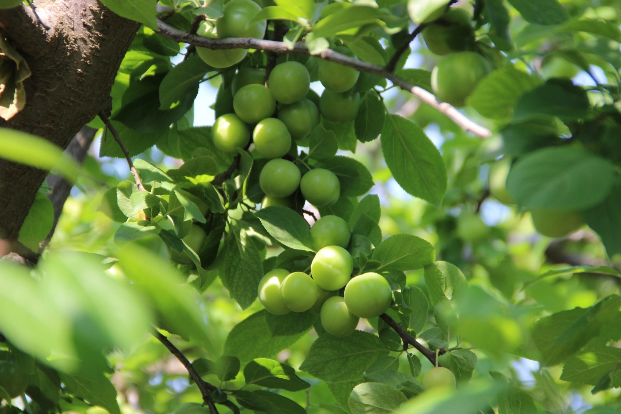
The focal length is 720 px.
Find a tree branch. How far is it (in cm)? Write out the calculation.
Location: (331, 58)
Endpoints: (160, 20), (490, 132)
Apparent size = sqrt((490 - 160)^2 + (132 - 20)^2) = 348 px
Physical size ≈ 25.6 cm
Distance from the camera = focal length * physical size / apparent size = 720 * 25.6 / 348 = 53.0 cm
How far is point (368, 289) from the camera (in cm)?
60.1
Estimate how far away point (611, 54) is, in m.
0.454
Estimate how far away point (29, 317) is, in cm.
32.6
